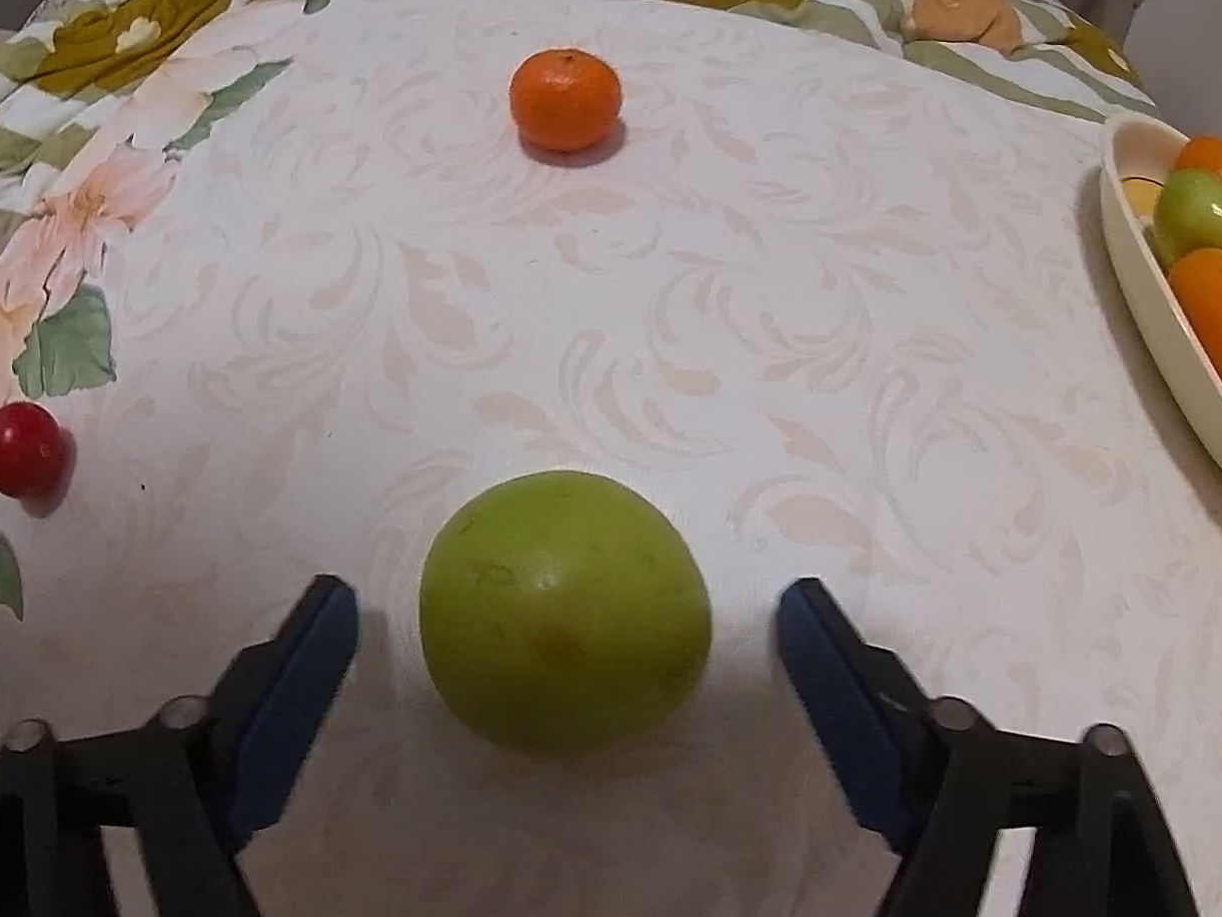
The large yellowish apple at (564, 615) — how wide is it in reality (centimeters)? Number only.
4.8
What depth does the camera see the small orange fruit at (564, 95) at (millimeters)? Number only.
166
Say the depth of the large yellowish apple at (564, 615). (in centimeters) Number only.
8.7
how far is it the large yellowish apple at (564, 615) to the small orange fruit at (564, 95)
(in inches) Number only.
5.9
